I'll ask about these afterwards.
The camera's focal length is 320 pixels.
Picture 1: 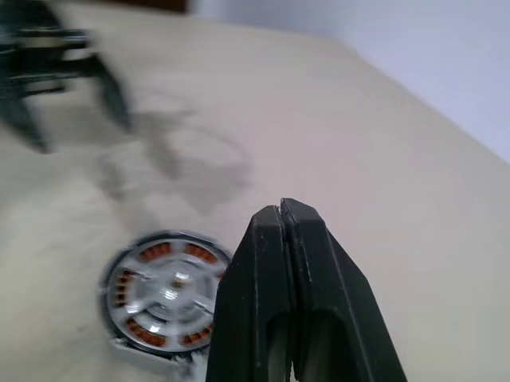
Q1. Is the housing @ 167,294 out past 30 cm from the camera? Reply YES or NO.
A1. NO

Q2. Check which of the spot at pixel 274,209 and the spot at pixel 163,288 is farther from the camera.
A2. The spot at pixel 163,288 is more distant.

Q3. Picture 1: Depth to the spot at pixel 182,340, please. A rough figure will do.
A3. I'd say 19 cm.

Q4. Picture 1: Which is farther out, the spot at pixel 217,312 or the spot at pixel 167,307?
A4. the spot at pixel 167,307

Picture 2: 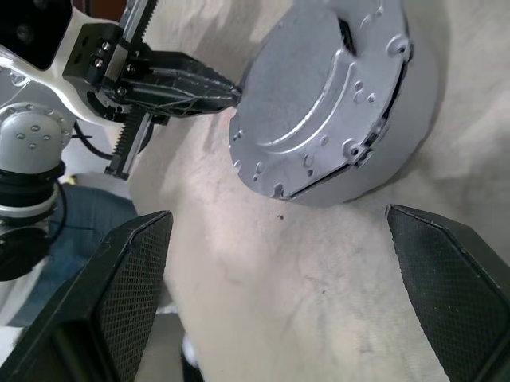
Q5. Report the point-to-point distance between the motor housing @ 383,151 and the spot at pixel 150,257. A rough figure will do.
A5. Roughly 8 cm.

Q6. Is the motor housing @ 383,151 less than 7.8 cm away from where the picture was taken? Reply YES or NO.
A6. NO

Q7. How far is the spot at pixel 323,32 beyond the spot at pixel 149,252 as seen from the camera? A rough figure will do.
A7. Just about 3 cm.

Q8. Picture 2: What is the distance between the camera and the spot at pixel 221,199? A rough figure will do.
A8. Depth: 23 cm.

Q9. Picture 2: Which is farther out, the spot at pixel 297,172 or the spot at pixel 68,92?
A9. The spot at pixel 68,92 is more distant.

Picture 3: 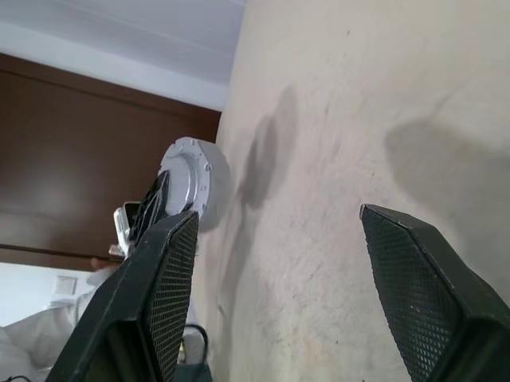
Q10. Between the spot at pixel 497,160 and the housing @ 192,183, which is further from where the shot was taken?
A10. The housing @ 192,183 is the farther one.

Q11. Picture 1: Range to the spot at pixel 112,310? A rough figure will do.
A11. Roughly 19 cm.

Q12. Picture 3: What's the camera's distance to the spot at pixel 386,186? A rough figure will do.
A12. Around 14 cm.

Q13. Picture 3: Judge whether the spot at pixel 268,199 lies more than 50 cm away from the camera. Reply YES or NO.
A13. NO

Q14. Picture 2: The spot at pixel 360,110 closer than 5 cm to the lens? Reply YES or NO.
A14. NO

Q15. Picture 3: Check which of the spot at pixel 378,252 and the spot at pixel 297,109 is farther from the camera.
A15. The spot at pixel 297,109 is the more distant one.

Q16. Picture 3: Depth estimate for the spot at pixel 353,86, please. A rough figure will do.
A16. Maybe 19 cm.

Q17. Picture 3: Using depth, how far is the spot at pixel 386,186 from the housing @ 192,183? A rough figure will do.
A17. About 17 cm, straight-line.

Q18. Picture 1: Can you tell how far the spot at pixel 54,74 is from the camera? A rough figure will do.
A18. Close to 24 cm.

